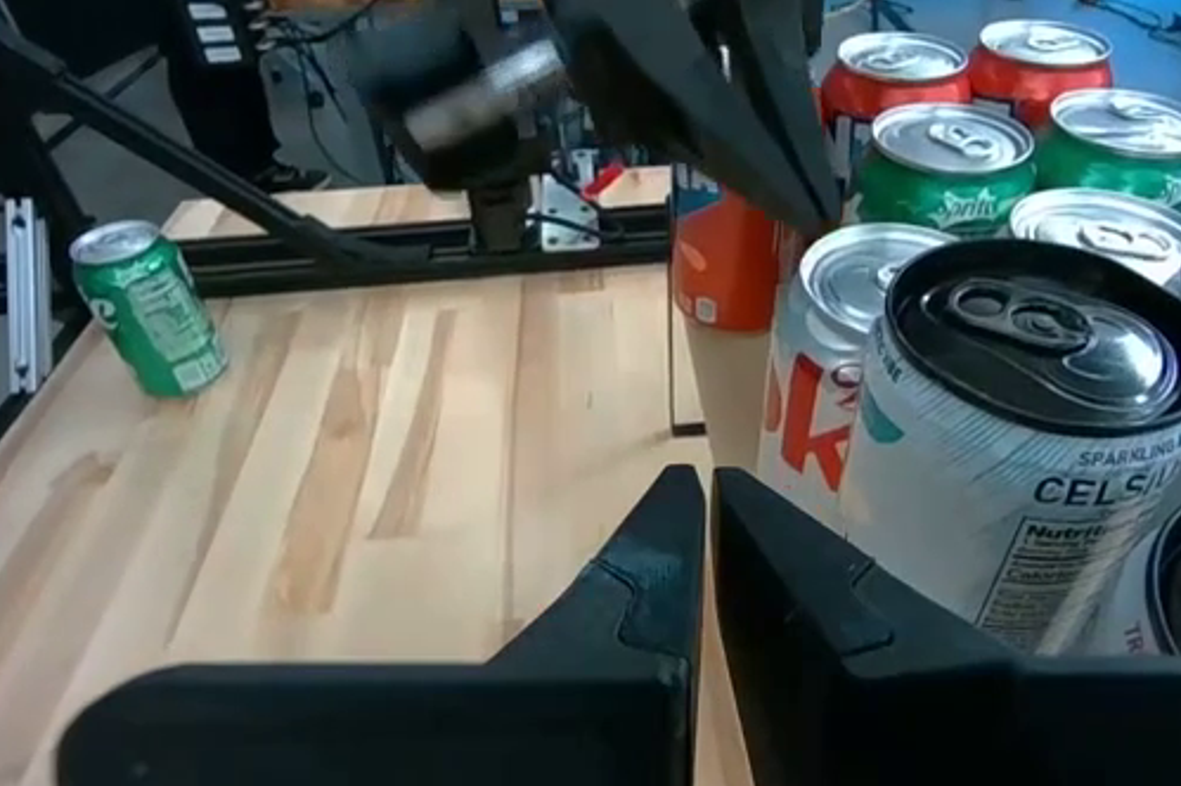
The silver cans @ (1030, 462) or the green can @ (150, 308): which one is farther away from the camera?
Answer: The green can
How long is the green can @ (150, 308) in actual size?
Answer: 13.0 centimeters
